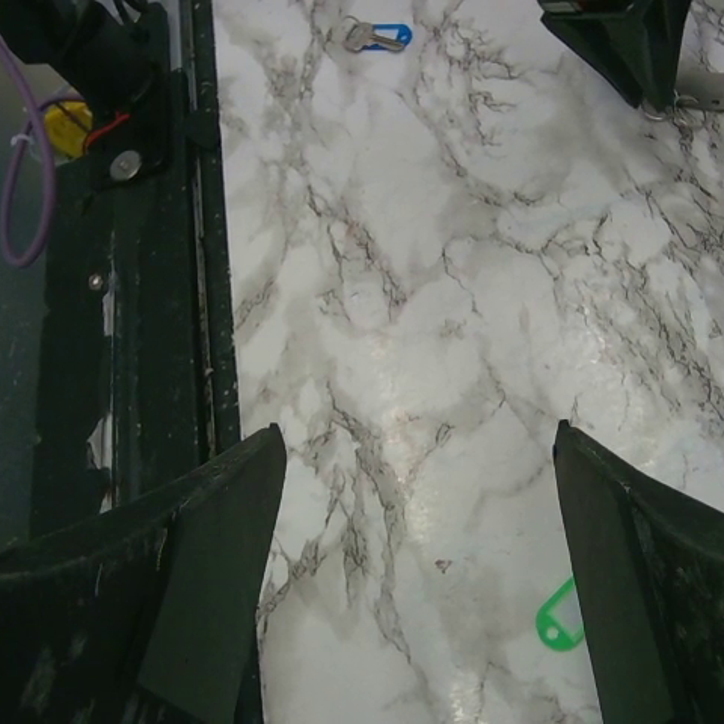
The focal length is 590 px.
Question: Q: lateral offset of the green tag from the end effector's fingertips.
a) 0.06 metres to the right b) 0.06 metres to the left
Answer: a

Question: Tool tip moves 0.6 metres along its heading. Still short of the key afterwards?
a) No b) Yes
Answer: a

Question: Is the key further left than the gripper is?
a) Yes b) No
Answer: a

